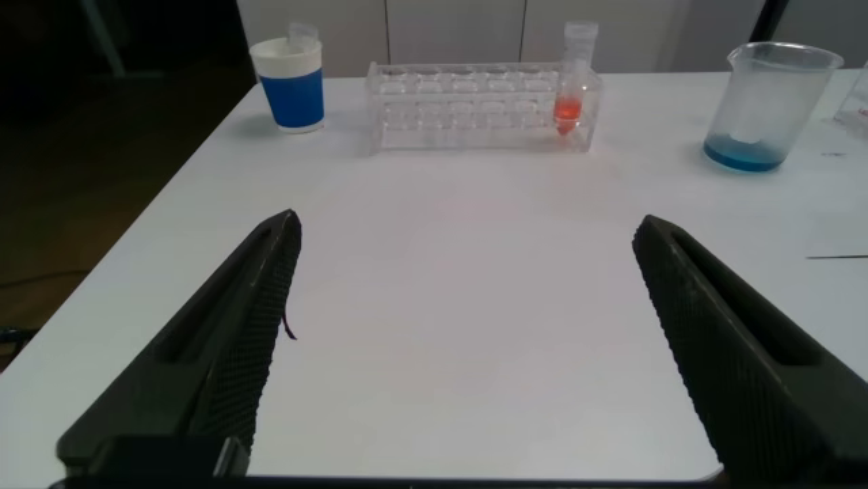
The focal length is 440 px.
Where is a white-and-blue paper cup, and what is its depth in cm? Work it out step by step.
Pixel: (288, 69)
Edge pixels: (285, 38), (289, 131)
Apparent span = sqrt((289 - 285)**2 + (131 - 38)**2) = 93 px
True span ~ 10.8 cm
Depth = focal length * true span / apparent span = 440 * 10.8 / 93 = 51.1 cm
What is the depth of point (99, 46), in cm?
293.8
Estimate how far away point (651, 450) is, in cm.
22.7
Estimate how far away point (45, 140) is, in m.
2.254
